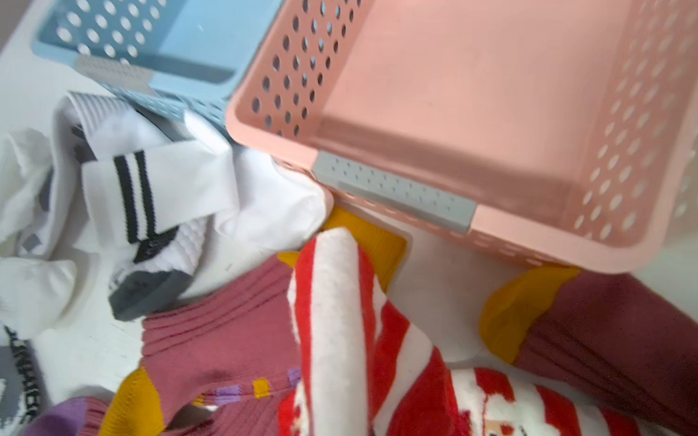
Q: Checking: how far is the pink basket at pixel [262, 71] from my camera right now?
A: It's about 193 mm away.
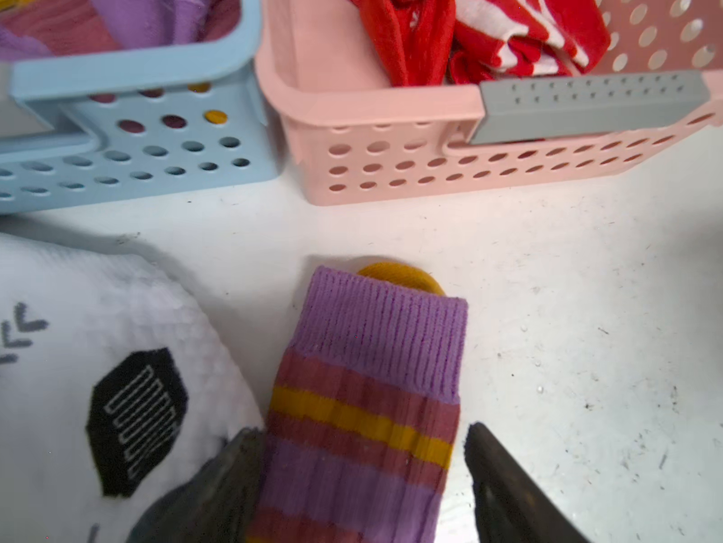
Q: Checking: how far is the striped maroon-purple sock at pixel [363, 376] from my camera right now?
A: It's about 134 mm away.
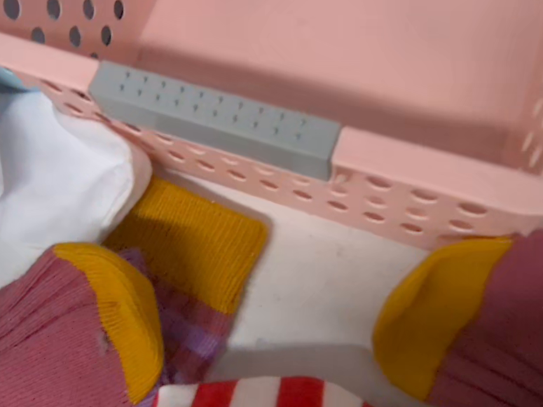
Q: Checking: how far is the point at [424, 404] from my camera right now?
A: It's about 179 mm away.
